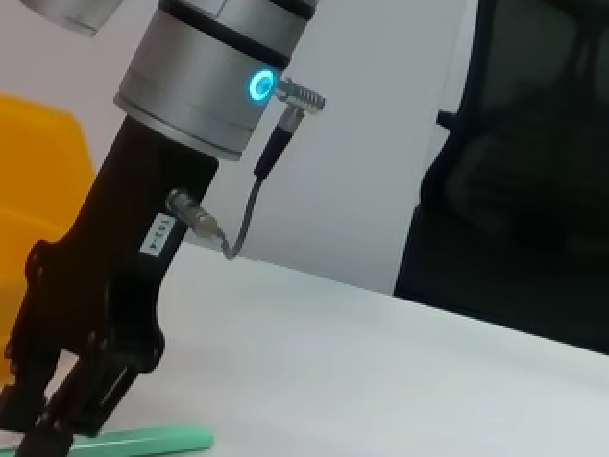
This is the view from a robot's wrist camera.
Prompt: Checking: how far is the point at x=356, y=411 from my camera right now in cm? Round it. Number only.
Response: 64

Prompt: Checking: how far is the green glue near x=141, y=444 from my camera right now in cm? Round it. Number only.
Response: 54

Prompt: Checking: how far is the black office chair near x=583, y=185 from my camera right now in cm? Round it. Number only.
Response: 228

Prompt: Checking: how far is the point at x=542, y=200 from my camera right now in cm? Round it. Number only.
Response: 231

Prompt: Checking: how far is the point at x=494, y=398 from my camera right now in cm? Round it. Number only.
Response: 70

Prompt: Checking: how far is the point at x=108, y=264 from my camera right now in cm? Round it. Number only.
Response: 46

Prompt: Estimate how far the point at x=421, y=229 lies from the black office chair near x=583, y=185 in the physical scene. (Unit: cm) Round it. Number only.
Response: 33

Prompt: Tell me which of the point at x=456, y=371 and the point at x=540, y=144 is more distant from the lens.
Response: point at x=540, y=144

